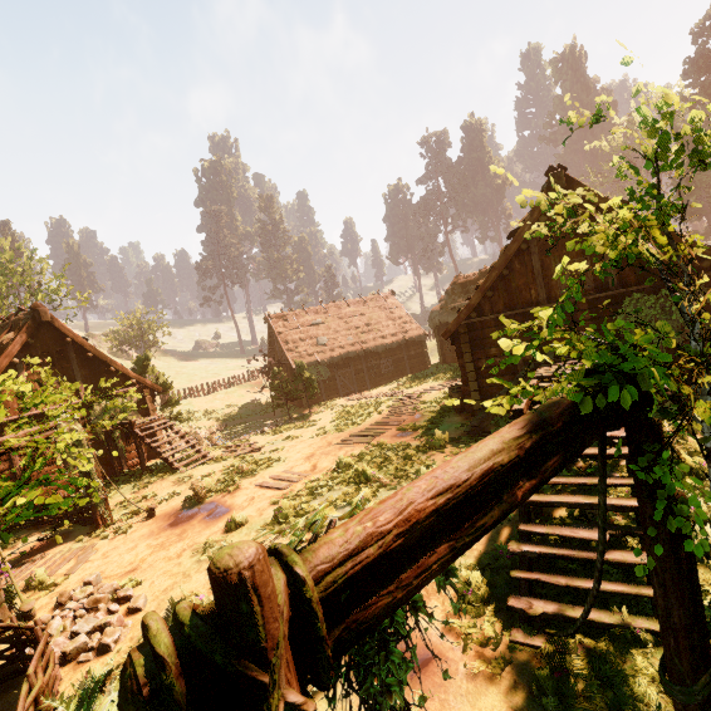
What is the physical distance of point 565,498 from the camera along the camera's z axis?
19.4 feet

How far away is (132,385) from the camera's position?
19.5m

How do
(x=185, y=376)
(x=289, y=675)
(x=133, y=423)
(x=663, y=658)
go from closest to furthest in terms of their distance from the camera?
1. (x=289, y=675)
2. (x=663, y=658)
3. (x=133, y=423)
4. (x=185, y=376)

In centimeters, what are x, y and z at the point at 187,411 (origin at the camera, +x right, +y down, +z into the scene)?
(-1525, 509, 3581)

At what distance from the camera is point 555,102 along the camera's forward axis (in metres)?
75.8

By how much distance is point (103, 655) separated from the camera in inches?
251

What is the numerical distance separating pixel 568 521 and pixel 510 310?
930 cm

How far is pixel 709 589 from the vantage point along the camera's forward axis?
16.1 ft

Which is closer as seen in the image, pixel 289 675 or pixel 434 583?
pixel 289 675

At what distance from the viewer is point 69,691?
5.74 m

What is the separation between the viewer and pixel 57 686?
564cm

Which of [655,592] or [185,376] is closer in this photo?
[655,592]

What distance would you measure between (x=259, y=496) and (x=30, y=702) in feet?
23.7

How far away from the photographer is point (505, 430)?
2372 millimetres

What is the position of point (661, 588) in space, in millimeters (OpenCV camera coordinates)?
(2474, 1894, 3354)

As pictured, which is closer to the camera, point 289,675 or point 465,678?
point 289,675

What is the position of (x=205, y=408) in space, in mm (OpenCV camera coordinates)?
(-14009, 4992, 36800)

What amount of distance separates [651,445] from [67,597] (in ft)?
34.5

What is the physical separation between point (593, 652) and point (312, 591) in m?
5.08

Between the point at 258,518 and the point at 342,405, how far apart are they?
1664 cm

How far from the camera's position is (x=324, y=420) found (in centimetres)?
2181

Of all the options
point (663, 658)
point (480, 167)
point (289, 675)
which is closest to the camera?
point (289, 675)

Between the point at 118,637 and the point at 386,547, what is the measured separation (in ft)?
25.1
